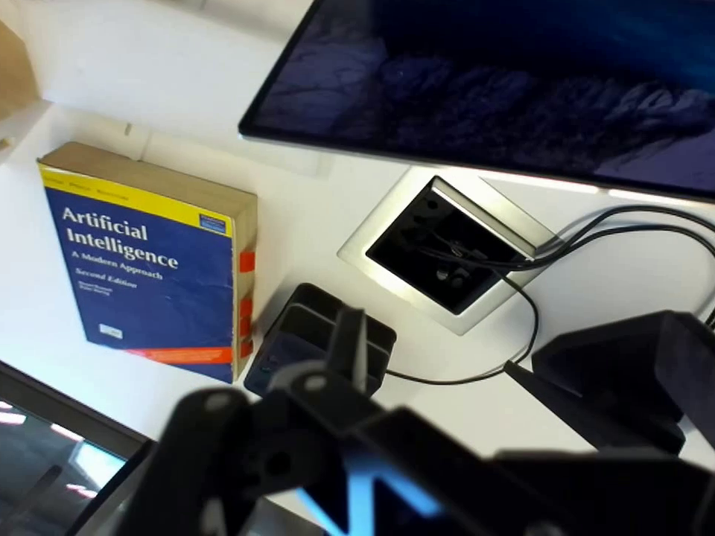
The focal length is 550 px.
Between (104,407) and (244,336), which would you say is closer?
(244,336)

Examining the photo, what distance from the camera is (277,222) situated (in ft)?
1.78

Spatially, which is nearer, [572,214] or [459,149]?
[459,149]

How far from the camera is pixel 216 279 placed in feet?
1.80

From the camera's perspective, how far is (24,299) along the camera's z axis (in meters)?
0.71

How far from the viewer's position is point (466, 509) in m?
0.07

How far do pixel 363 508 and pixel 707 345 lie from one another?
9.2 centimetres

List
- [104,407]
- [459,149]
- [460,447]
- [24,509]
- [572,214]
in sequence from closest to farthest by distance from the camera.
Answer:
1. [460,447]
2. [459,149]
3. [572,214]
4. [104,407]
5. [24,509]

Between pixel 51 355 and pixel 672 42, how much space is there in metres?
0.80

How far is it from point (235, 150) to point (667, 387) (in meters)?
0.42

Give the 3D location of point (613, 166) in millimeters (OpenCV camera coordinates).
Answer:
(101, -40, 208)

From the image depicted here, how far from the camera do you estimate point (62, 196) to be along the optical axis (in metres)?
0.53

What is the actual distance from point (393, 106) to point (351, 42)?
5.1 centimetres

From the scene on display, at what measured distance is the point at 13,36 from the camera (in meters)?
0.48

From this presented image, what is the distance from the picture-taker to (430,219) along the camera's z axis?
496mm

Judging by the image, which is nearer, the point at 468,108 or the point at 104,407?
the point at 468,108

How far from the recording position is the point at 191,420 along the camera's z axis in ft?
0.34

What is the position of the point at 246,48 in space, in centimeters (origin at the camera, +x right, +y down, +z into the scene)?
(-8.4, -16.9, 43.2)

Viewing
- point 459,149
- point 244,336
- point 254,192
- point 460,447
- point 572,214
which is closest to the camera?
point 460,447

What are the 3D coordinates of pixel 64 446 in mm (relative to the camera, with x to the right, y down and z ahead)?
(-1246, 764, 2463)

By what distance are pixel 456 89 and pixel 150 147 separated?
0.37m

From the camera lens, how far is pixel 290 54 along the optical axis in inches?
10.08

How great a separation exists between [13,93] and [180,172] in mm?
137
